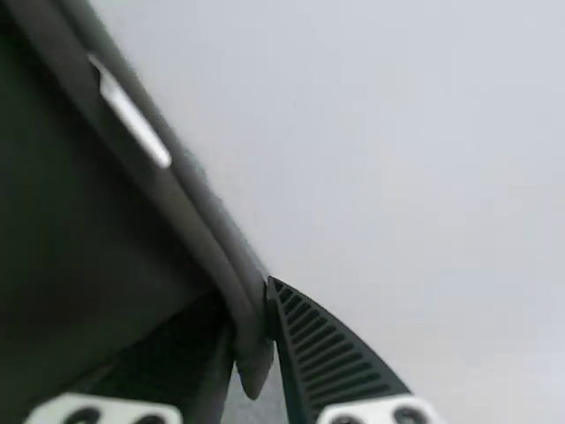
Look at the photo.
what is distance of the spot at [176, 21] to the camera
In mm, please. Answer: 354
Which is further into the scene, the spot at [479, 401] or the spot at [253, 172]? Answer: spot at [479, 401]
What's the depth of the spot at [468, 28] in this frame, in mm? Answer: 290
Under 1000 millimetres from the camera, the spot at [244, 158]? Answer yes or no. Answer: Yes.
